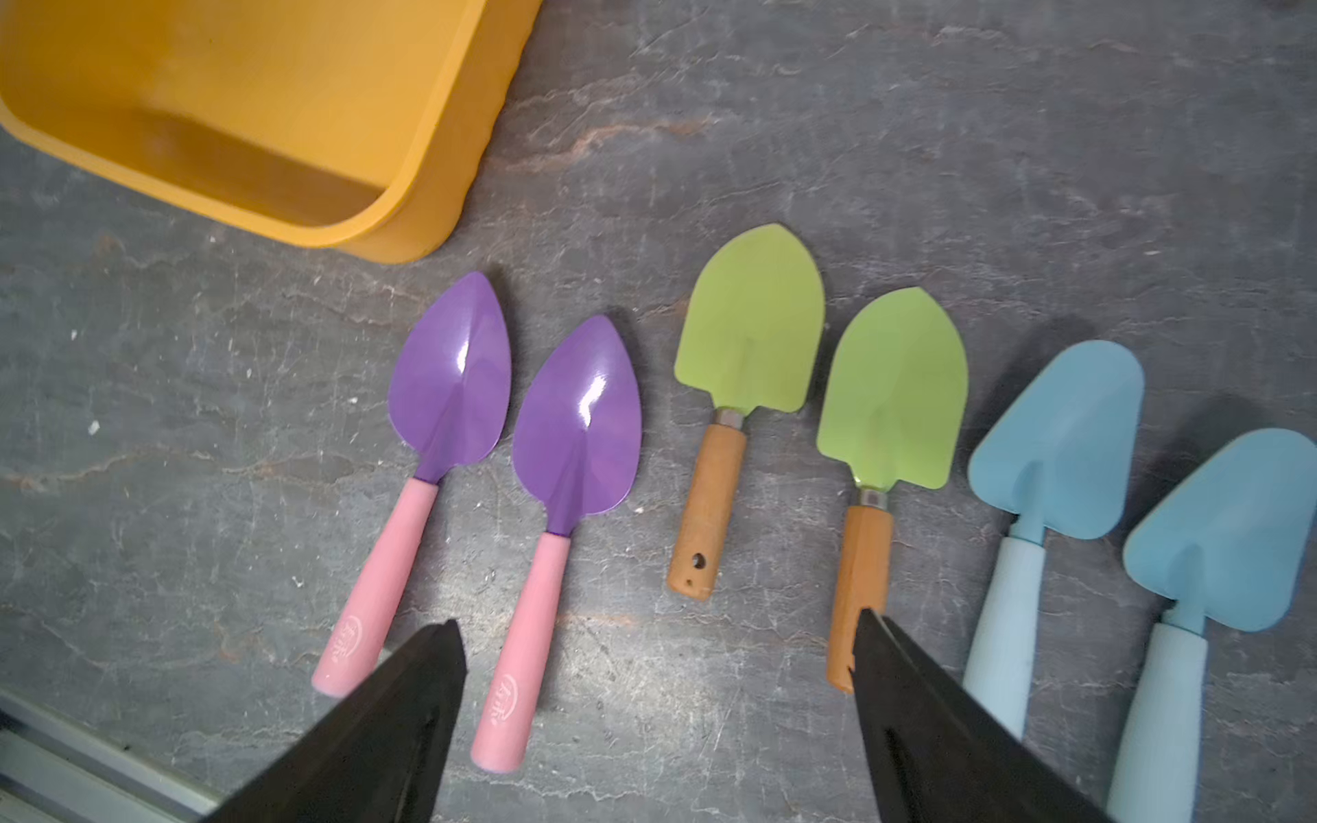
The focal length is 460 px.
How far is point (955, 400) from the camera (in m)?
0.246
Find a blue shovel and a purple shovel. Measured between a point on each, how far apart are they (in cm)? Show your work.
Blue shovel: pixel (1049, 464), depth ~ 23.3 cm
Purple shovel: pixel (450, 387), depth ~ 26.6 cm
Offset across the image ~ 32.0 cm
Depth offset = 26.6 - 23.3 = 3.3 cm
Straight-line distance = sqrt(offset across the image**2 + depth offset**2) = sqrt(32.0**2 + 3.3**2) = 32.2 cm
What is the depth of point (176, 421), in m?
0.287
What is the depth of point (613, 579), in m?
0.259
